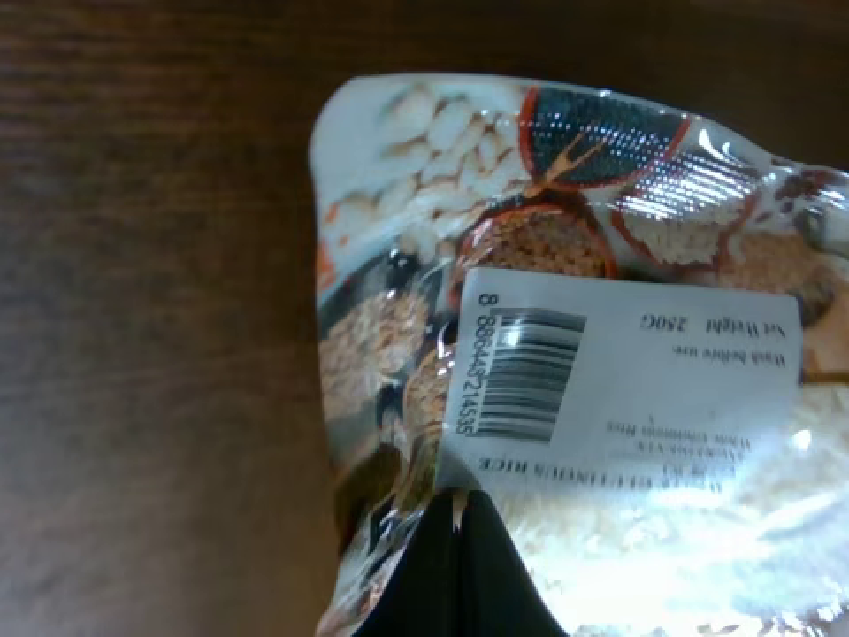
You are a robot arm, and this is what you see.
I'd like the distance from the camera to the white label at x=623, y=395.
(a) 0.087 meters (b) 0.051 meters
(a)
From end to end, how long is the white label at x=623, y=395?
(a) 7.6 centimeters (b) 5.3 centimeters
(b)
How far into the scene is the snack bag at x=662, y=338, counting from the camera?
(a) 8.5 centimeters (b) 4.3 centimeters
(a)
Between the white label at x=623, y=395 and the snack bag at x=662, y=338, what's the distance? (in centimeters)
1.0 centimeters
